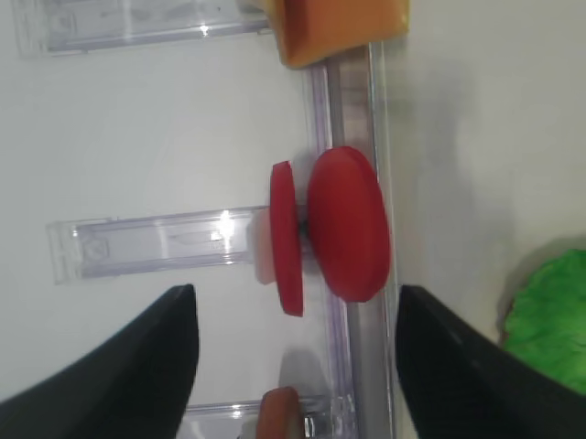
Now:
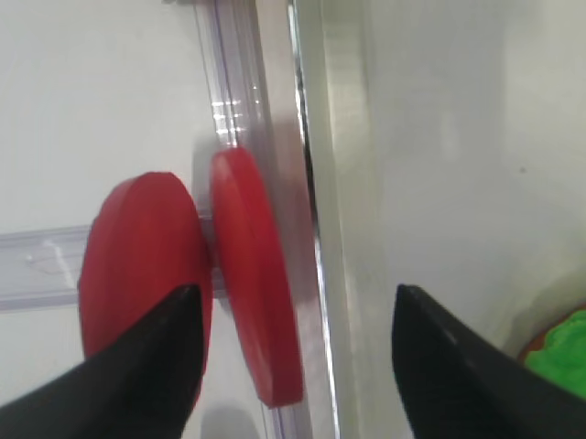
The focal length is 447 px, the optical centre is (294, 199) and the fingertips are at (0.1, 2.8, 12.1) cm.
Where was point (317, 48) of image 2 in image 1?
[381, 107]
